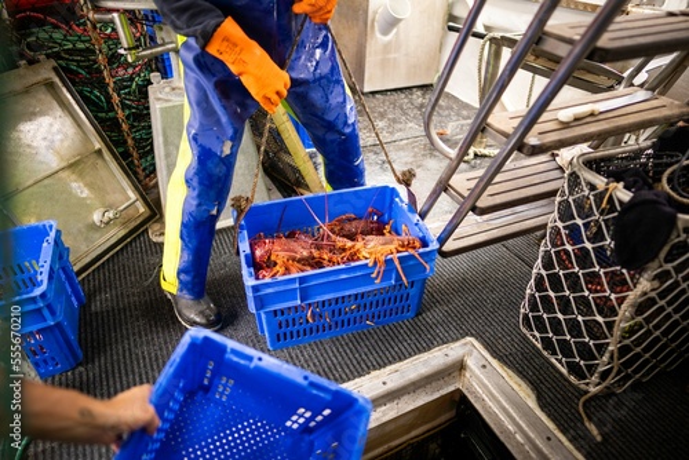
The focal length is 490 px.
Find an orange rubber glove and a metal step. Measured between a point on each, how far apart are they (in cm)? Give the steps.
Orange rubber glove: at (250, 65), depth ≈ 120.6 cm
Metal step: at (498, 227), depth ≈ 160.5 cm
Offset across the image ≈ 83.4 cm
Depth offset = 160.5 - 120.6 = 39.9 cm
Total distance = sqrt(offset across the image^2 + depth offset^2) = sqrt(83.4^2 + 39.9^2) = 92.5 cm
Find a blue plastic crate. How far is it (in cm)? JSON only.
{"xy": [334, 284], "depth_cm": 138.9}
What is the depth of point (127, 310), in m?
1.649
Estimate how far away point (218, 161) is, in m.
1.360
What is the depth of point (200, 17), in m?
1.158
